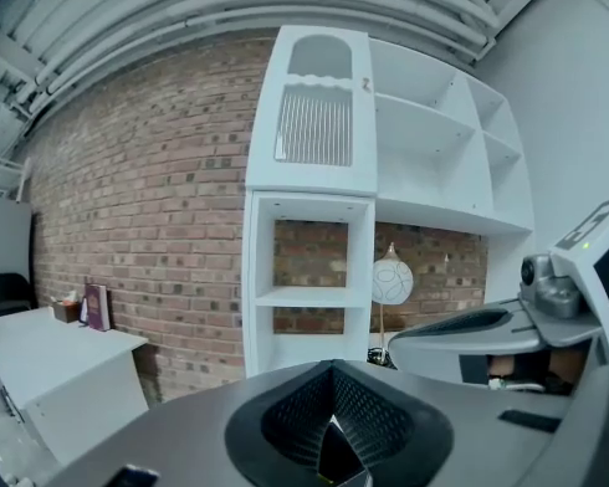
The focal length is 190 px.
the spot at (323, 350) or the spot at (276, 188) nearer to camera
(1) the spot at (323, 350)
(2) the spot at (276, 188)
(2)
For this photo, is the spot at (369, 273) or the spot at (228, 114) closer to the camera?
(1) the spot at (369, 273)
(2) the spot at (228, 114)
(1)
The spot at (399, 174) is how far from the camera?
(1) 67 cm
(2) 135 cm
(1)
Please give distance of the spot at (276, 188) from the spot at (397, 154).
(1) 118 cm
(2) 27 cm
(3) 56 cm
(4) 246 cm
(3)
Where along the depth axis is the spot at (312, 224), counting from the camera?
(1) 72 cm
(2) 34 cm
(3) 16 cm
(1)
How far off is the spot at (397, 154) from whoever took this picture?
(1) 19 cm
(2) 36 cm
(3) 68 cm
(3)
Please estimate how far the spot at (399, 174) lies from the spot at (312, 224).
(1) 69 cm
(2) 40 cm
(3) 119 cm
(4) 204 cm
(2)
